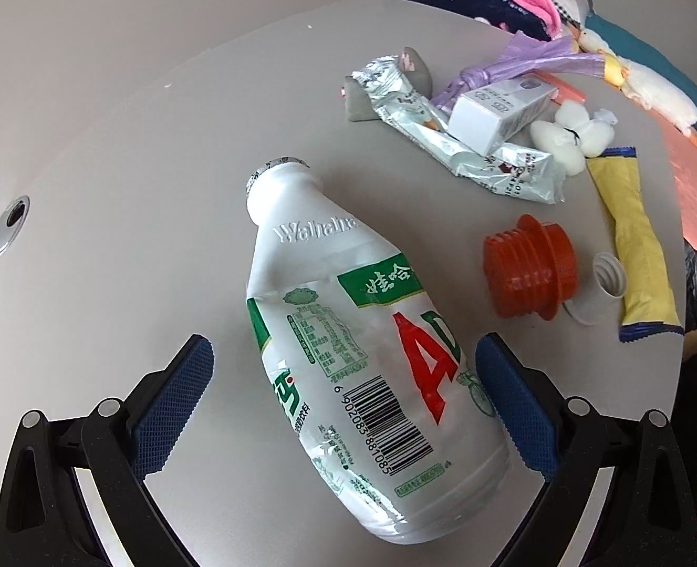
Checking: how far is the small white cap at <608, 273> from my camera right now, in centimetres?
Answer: 11.7 centimetres
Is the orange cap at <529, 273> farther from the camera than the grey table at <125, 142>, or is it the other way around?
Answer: The grey table
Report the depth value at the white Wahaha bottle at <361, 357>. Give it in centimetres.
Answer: 8.8 centimetres
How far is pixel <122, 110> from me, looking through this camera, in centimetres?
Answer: 21.2 centimetres
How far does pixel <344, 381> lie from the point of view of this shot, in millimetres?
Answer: 84 millimetres
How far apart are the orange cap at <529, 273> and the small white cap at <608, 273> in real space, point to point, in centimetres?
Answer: 6.2 centimetres
